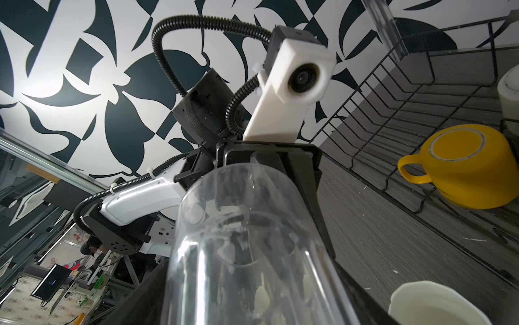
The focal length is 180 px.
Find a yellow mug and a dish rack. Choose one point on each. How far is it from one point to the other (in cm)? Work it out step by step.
Yellow mug: at (465, 159), depth ≈ 22.4 cm
Dish rack: at (433, 91), depth ≈ 43.7 cm
Offset across the image ≈ 23.4 cm
Depth offset = 43.7 - 22.4 = 21.3 cm
Distance = √(offset across the image² + depth offset²) = √(23.4² + 21.3²) = 31.6 cm
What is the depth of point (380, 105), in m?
0.533
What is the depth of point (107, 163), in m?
0.609
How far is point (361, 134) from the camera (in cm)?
52.6
